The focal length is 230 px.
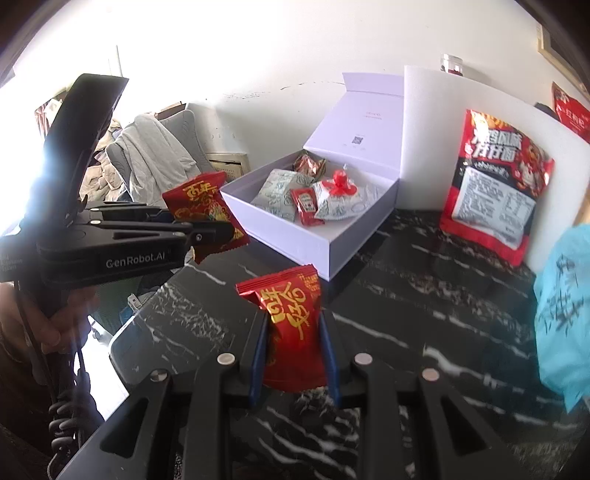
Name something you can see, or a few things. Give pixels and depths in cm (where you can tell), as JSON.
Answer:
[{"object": "red ketchup sachet", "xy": [306, 207], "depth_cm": 33.5}, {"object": "blue plastic bag", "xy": [564, 314]}, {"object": "red snack packet", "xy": [203, 207], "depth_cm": 15.8}, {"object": "black marble table", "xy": [424, 295], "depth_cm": 23.2}, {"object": "large red noodle bag", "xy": [494, 188]}, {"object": "open white box", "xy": [332, 255], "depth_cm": 24.4}]

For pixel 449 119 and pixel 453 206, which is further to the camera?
pixel 453 206

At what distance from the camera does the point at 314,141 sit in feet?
1.438

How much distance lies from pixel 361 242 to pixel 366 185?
5.22 inches

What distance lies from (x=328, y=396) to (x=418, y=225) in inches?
11.25

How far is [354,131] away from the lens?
1.308 feet

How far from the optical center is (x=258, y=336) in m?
0.093

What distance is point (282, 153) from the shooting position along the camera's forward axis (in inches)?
32.08

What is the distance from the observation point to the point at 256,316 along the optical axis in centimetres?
10.8

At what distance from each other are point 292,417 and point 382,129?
475mm

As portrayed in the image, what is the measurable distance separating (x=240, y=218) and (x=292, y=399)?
0.854 feet

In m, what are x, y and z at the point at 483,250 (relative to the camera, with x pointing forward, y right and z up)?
(0.265, 0.303, 0.008)

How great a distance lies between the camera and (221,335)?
0.745 ft

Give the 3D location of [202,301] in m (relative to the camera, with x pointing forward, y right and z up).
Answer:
(0.262, -0.111, -0.057)

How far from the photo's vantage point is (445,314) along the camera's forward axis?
0.686 ft

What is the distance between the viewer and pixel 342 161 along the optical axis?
40.4 cm

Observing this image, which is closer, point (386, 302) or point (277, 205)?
point (386, 302)

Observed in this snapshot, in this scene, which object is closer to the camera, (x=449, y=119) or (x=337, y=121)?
(x=449, y=119)
